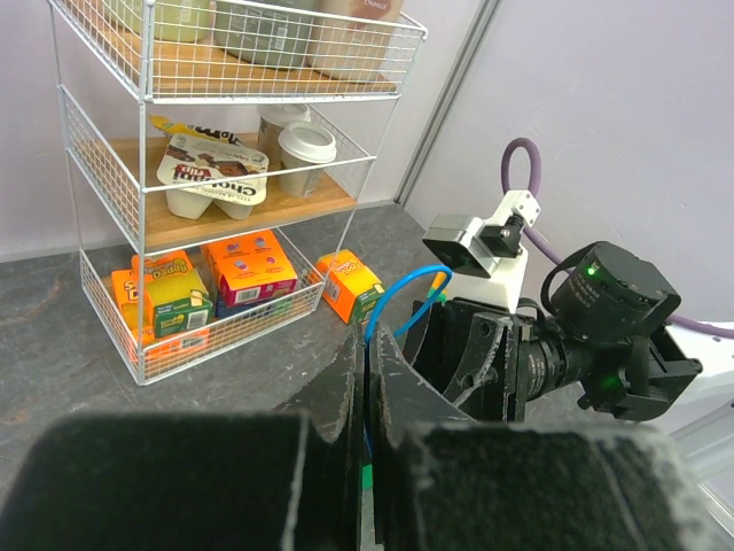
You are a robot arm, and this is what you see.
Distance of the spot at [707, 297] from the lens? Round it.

That's 29 inches.

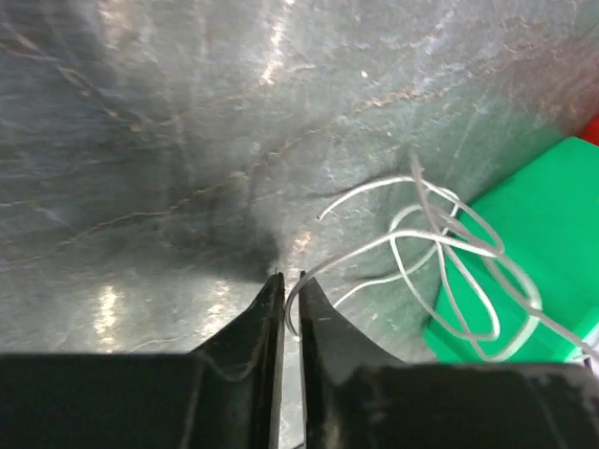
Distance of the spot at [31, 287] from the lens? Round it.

That's 4 inches.

